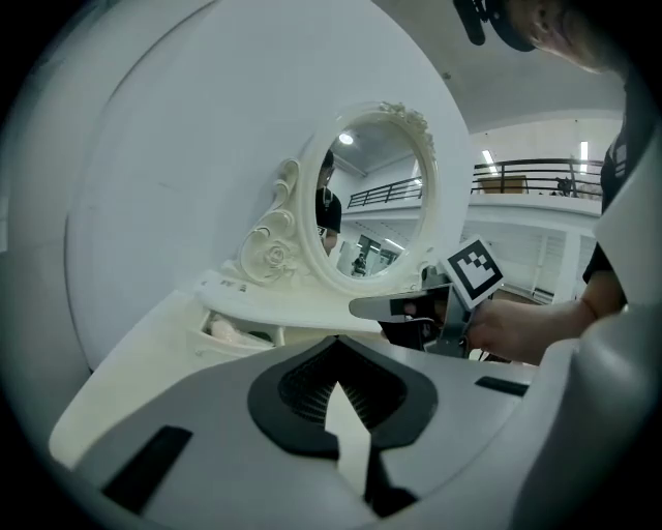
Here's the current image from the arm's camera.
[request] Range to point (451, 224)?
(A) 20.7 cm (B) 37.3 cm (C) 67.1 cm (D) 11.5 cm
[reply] C
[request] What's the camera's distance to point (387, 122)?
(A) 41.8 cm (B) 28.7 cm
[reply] A
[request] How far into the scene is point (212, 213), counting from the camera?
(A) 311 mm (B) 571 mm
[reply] A
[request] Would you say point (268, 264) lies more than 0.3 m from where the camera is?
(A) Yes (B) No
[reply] A
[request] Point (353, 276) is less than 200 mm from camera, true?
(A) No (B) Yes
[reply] A
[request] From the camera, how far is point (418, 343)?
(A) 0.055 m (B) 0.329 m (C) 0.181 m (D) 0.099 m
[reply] C
